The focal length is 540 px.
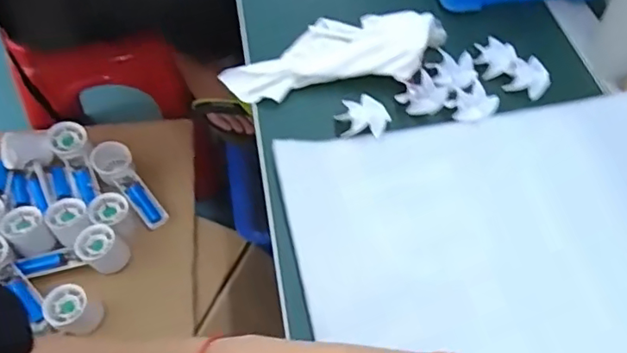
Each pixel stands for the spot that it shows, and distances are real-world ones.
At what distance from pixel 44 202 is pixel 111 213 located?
11.6cm

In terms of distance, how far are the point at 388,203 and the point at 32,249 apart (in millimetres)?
643

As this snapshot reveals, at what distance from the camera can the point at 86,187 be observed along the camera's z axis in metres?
0.91

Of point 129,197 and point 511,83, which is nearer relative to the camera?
point 511,83

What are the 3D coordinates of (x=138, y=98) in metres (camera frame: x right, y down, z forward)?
(-0.438, -0.193, 1.427)

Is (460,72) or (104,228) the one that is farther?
(104,228)

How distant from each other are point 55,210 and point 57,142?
0.13m

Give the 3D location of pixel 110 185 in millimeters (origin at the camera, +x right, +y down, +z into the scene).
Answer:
(-318, 17, 886)

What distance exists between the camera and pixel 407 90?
43.5 cm

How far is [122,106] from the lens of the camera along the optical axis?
4.787 ft

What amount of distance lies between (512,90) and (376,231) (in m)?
0.18

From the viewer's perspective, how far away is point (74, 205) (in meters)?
0.85

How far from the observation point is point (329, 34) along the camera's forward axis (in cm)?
45.9

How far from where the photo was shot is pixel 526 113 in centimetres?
41.3

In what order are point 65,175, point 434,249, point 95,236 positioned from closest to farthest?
point 434,249 → point 95,236 → point 65,175

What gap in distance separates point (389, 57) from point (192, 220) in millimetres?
576

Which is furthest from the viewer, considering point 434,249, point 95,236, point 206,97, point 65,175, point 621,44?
point 206,97

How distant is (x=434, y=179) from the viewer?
15.30 inches

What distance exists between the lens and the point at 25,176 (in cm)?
91.4

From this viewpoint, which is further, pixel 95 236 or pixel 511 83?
pixel 95 236

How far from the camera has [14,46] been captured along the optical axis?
0.92m

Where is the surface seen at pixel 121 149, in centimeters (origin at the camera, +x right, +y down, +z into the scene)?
(-31.0, -4.1, 91.6)
